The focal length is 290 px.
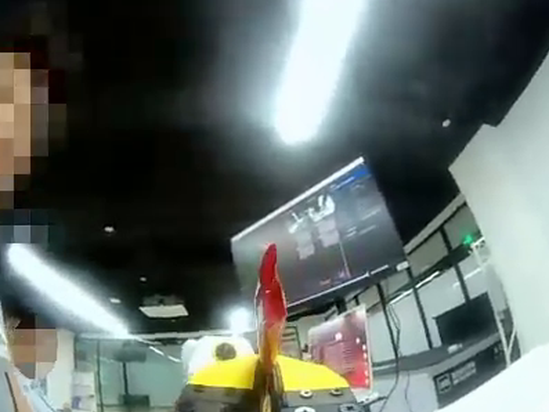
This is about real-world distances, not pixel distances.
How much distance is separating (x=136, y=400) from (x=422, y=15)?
6.82 m

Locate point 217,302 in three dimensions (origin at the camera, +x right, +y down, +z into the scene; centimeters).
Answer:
(-98.1, 166.3, 480.5)

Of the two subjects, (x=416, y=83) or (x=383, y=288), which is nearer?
(x=416, y=83)

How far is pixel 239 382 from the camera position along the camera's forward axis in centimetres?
8.4

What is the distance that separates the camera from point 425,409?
1623mm

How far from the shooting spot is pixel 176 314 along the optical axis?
4.80m

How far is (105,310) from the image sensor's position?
4.61 metres

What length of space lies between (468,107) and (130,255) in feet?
13.22

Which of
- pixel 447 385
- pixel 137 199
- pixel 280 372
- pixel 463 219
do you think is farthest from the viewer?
pixel 463 219

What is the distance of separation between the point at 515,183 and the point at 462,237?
153.7cm

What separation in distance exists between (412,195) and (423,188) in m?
0.17

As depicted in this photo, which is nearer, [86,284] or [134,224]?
[134,224]

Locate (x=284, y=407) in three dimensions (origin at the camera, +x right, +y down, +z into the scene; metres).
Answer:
(0.003, 0.056, 0.067)

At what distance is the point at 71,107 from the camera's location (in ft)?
5.43

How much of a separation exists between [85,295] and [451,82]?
5.59 m

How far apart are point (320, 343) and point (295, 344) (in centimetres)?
485.0

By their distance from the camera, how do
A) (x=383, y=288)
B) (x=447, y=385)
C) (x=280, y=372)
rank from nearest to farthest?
(x=280, y=372) → (x=447, y=385) → (x=383, y=288)

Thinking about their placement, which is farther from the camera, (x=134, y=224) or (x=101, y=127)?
(x=134, y=224)

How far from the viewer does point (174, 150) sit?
2.20m

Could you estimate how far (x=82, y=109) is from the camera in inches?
67.02

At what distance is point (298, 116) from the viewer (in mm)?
1845

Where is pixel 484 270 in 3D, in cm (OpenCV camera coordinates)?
(193.9, 56.4, 213.1)

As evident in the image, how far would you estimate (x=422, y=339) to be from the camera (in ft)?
12.72
